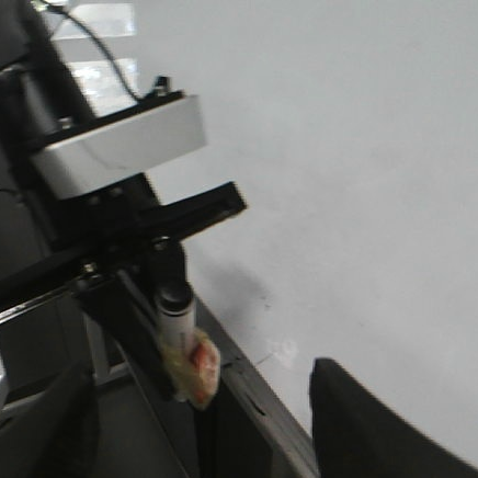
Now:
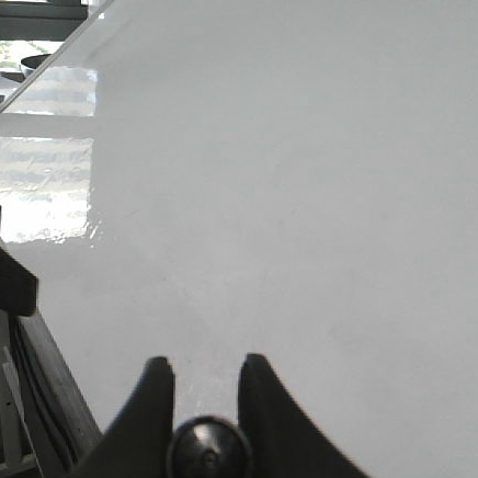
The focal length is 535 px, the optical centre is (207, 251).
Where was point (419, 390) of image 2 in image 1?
[446, 180]
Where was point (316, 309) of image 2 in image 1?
[354, 138]
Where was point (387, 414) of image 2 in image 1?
[418, 205]
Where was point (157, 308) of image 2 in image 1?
[215, 171]
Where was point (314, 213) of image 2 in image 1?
[349, 59]
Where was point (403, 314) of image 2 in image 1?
[432, 123]
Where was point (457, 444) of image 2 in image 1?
out of view
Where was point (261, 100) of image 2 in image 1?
out of view
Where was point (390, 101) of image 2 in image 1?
out of view
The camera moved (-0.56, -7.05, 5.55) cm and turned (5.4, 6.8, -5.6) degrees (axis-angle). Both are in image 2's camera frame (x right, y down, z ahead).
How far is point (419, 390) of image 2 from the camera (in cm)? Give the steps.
Match in image 1: (446, 180)
Lens distortion: small
Corrected for the turn = (446, 180) rotated by (-5.4, -6.8, 5.6) degrees = (375, 252)
Shift in y = 252 - 390 = -138 px
Pixels from centre = 252 - 251 = 1 px
Depth = (focal length * move down - pixels from centre * move ahead) / shift = (535 * (-7.05) - 1 * 5.55) / (-138) = (-3771.75 - 5.55) / (-138) = -3777.3 / (-138) = 27.4 cm
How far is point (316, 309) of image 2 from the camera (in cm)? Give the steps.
Match in image 1: (354, 138)
Lens distortion: small
Corrected for the turn = (354, 138) rotated by (-5.4, -6.8, 5.6) degrees = (293, 203)
Shift in y = 203 - 309 = -106 px
Pixels from centre = 203 - 251 = -48 px
Depth = (focal length * move down - pixels from centre * move ahead) / shift = (535 * (-7.05) - (-48) * 5.55) / (-106) = (-3771.75 - (-266.4)) / (-106) = -3505.35 / (-106) = 33.1 cm
